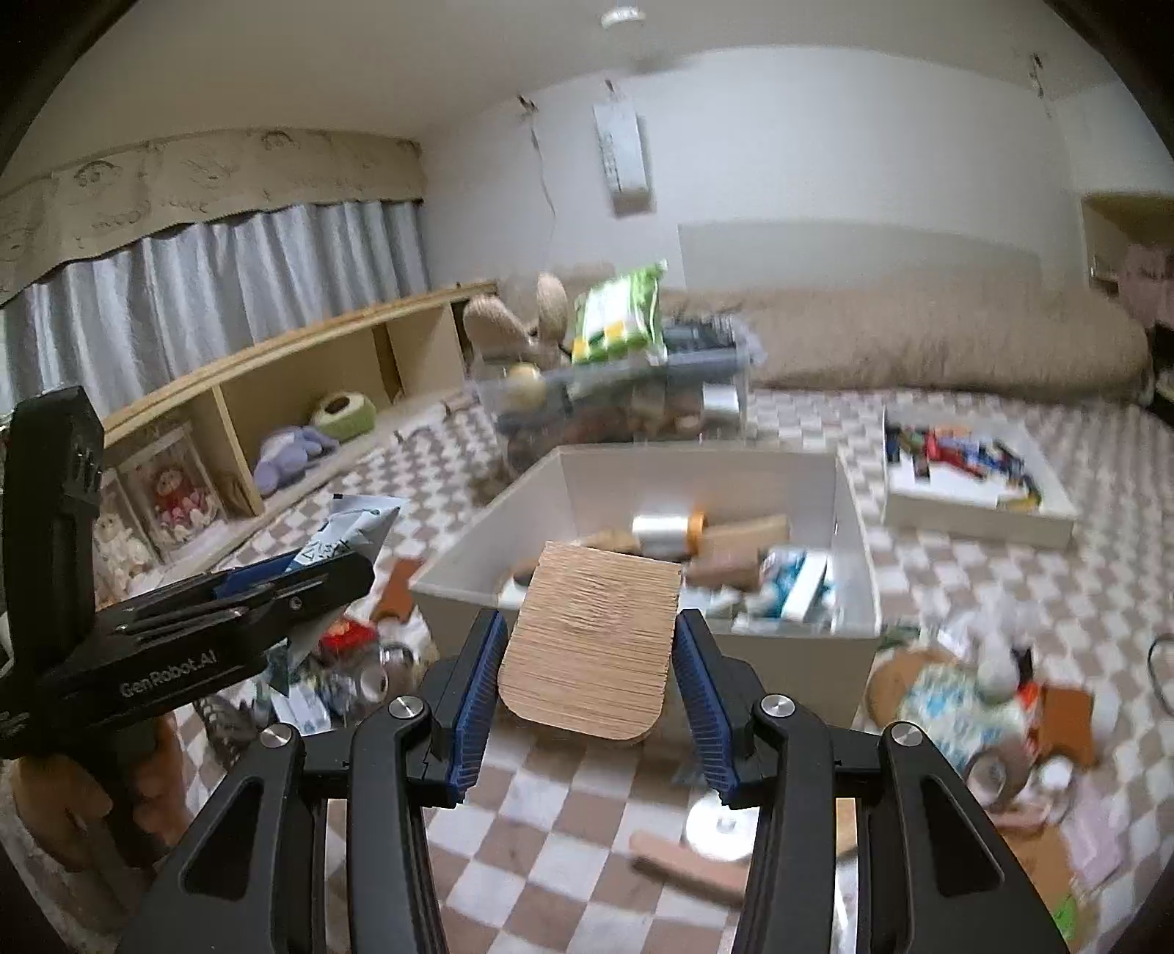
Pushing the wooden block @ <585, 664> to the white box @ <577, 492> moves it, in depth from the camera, farther
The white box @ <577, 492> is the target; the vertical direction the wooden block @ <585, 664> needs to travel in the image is up.
